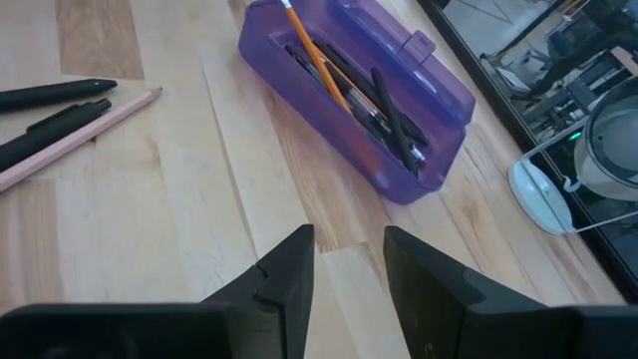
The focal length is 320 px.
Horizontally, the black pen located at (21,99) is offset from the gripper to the left.
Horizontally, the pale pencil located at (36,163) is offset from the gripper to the left.
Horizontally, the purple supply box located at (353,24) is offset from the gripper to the right.
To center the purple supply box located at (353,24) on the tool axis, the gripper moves 1.0 in right and 3.7 in up.
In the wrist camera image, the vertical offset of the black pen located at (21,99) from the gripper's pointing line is 1.5 in up.
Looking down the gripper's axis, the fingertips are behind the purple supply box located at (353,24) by 11.4 in.
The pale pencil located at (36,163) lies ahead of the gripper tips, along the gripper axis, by 2.3 in.
